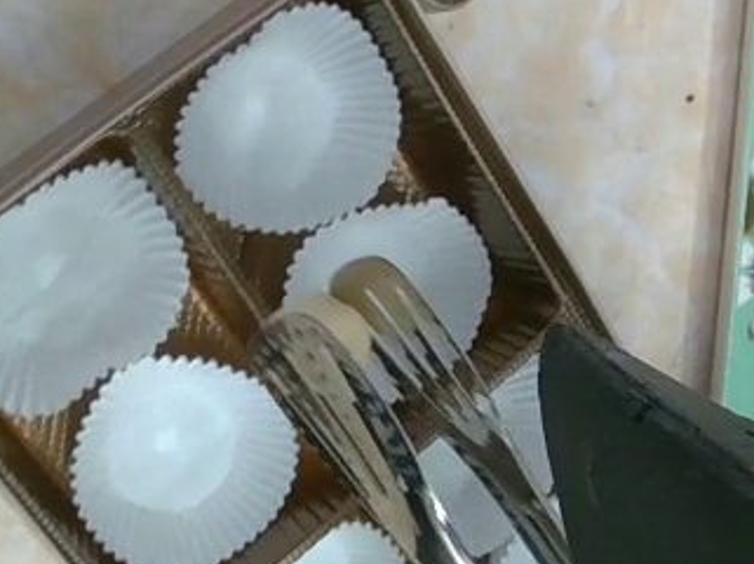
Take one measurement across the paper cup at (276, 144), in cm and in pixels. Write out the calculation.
True span ≈ 8.4 cm
Opposite edges: (202, 206), (381, 57)
Span in the image = sqrt((381 - 202)^2 + (206 - 57)^2) = 233 px
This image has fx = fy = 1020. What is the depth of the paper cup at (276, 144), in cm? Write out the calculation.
Depth = focal length * true span / span in the image = 1020 * 8.4 / 233 = 36.8 cm
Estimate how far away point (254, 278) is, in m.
0.358
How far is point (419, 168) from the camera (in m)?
0.378
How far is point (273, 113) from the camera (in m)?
0.371
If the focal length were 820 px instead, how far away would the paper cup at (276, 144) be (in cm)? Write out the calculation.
Depth = focal length * true span / span in the image = 820 * 8.4 / 233 = 29.6 cm
